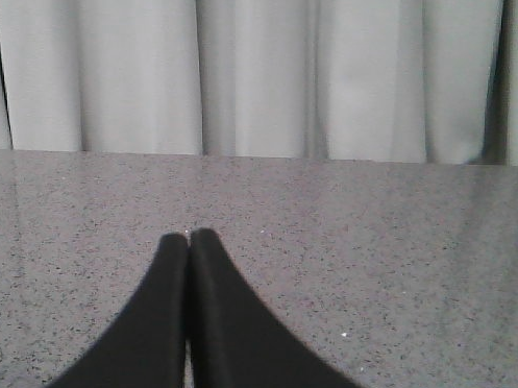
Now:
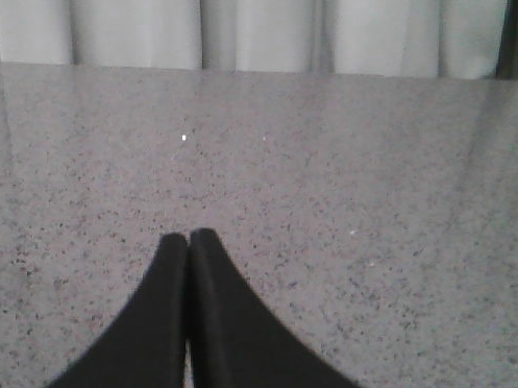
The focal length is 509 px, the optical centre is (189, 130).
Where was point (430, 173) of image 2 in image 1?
[418, 269]
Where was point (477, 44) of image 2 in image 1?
[462, 130]
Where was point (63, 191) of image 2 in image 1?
[73, 291]
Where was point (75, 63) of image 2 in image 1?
[84, 150]
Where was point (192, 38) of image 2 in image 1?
[193, 126]
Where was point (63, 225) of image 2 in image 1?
[73, 329]
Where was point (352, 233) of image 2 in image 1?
[344, 335]
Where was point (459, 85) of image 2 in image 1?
[446, 170]
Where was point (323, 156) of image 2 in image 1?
[318, 251]
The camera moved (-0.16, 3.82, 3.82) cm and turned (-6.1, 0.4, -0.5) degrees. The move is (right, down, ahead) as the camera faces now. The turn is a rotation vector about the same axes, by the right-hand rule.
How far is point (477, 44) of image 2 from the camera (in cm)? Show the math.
In image 1: (462, 130)
Lens distortion: small
Without the rotation = (462, 130) rotated by (6.1, -0.4, 0.5) degrees = (459, 78)
Disparity in y = 78 - 44 = 34 px
Pixels from centre = 78 - 130 = -52 px
Depth = (focal length * move down - pixels from centre * move ahead) / disparity = (509 * 3.82 - (-52) * 3.82) / 34 = (1944.38 - (-198.64)) / 34 = 2143.02 / 34 = 63.0 cm
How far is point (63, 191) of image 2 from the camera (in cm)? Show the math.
In image 1: (73, 291)
Lens distortion: small
Without the rotation = (73, 291) rotated by (6.1, -0.4, 0.5) degrees = (71, 232)
Disparity in y = 232 - 191 = 41 px
Pixels from centre = 232 - 130 = 102 px
Depth = (focal length * move down - pixels from centre * move ahead) / disparity = (509 * 3.82 - 102 * 3.82) / 41 = (1944.38 - 389.64) / 41 = 1554.74 / 41 = 37.9 cm
